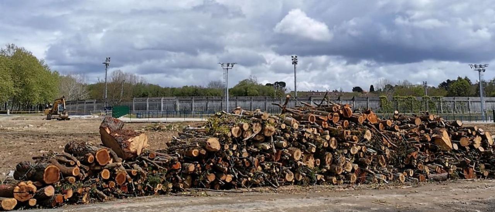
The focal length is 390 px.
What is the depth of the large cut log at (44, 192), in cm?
697.3
